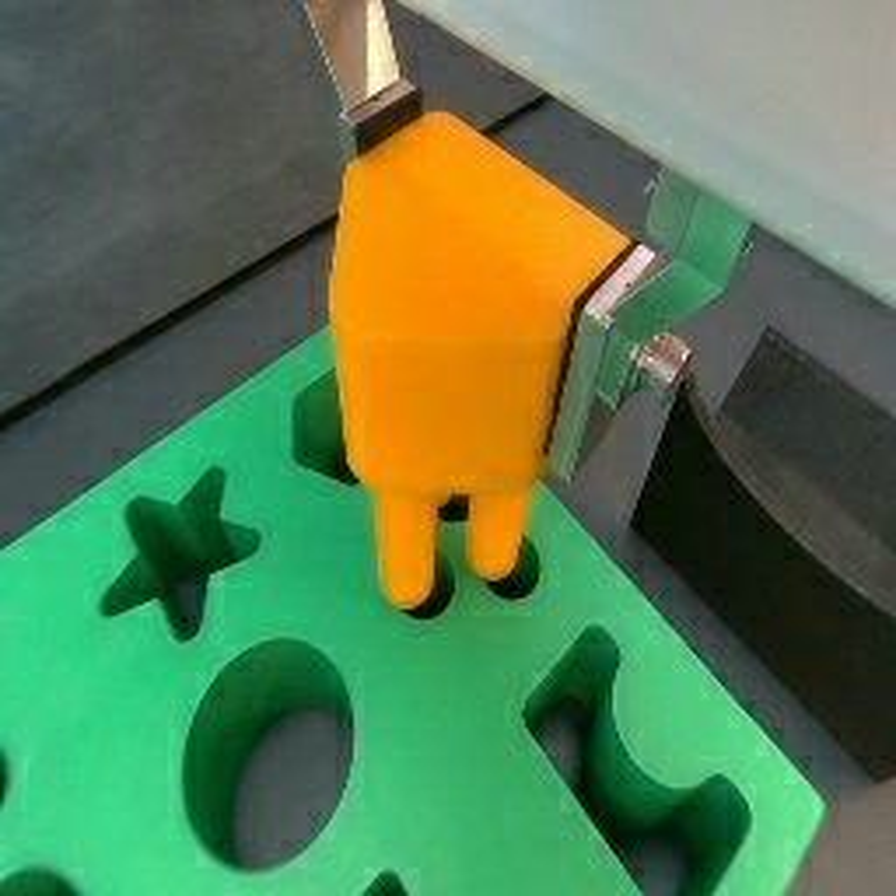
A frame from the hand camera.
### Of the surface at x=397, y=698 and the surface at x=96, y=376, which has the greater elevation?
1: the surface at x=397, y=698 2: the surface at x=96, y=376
1

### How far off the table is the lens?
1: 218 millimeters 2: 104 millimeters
1

